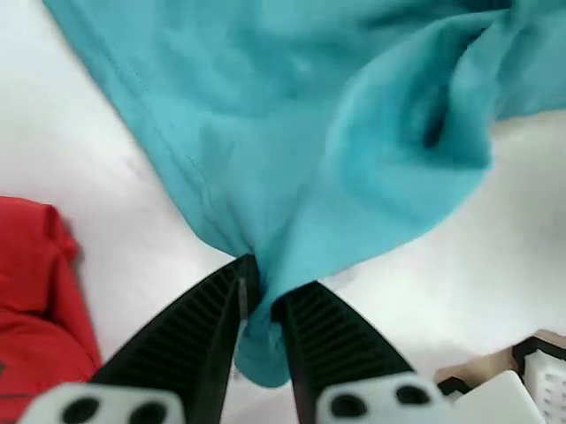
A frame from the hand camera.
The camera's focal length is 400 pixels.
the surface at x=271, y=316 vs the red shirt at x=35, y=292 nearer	the surface at x=271, y=316
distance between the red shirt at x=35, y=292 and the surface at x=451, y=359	26 centimeters
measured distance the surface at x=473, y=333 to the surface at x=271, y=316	17 centimeters
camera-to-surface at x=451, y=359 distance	25 centimeters
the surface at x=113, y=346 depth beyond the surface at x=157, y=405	21 centimeters
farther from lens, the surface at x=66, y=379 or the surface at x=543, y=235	the surface at x=66, y=379
